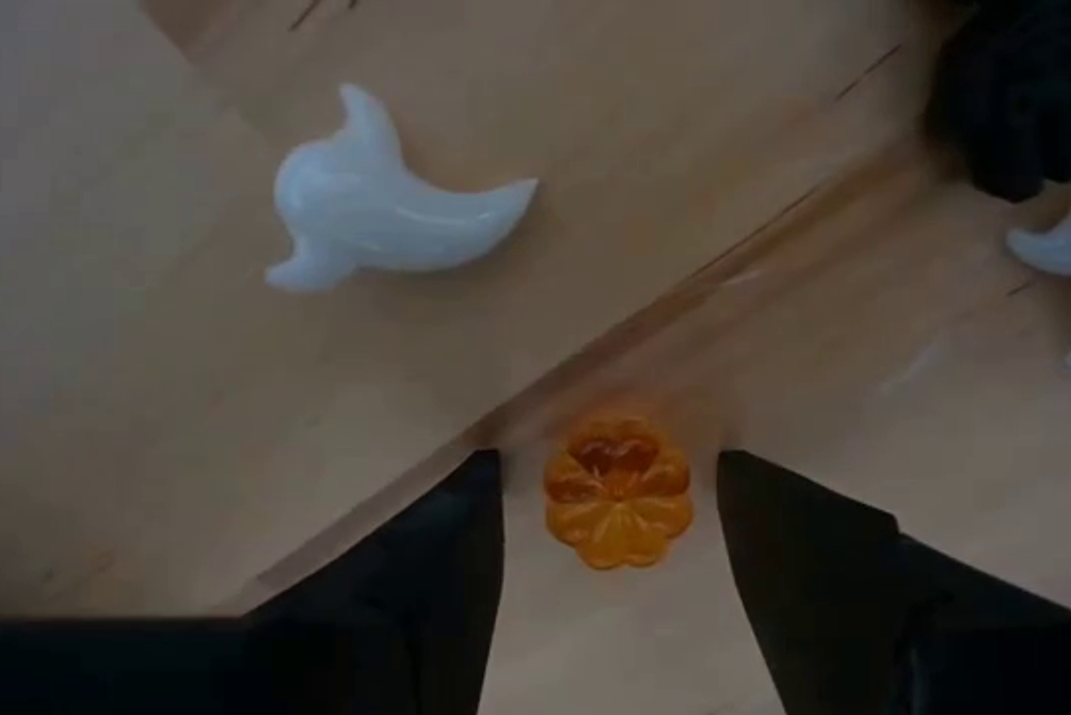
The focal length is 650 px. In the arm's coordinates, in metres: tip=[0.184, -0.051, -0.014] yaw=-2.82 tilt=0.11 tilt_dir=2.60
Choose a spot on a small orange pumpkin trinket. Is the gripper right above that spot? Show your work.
Small orange pumpkin trinket: pixel (616, 488)
Where the gripper would land: (623, 477)
Offset right in the picture: about -0.002 m
Offset up in the picture: about 0.004 m
Picture right, in the arm's axes = (cos(yaw), sin(yaw)) = (cos(-2.82), sin(-2.82)) = (-0.949, -0.316)
Picture up, in the arm's axes = (-sin(yaw), cos(yaw)) = (0.316, -0.949)
Move = offset right * picture right + offset up * picture up = -0.002 * (-0.949, -0.316) + 0.004 * (0.316, -0.949) = (0.003, -0.003) m
Target = tip + move = (0.184, -0.051) + (0.003, -0.003) = (0.187, -0.054) m
Length of the move = sqrt(0.003^2 + (-0.003)^2) = 0.004 m
Lined up (within 0.02 m)? 0.004 < 0.02, so yes
